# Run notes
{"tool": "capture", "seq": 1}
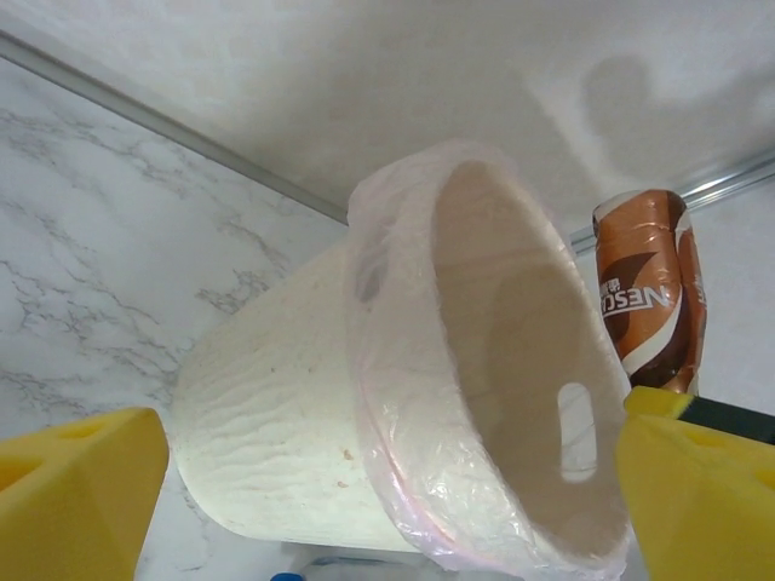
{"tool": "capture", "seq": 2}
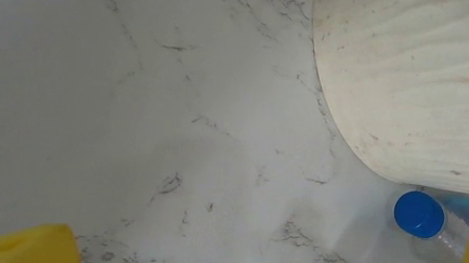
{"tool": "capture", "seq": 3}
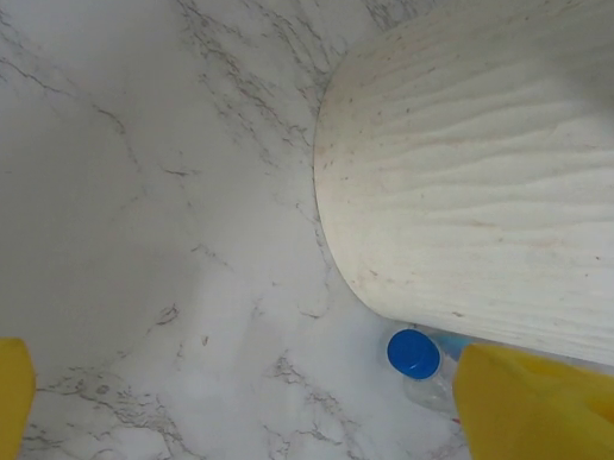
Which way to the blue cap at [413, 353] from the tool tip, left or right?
right
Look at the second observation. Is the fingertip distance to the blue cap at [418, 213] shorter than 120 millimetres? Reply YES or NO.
NO
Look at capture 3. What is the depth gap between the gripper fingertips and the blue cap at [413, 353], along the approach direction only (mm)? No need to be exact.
160
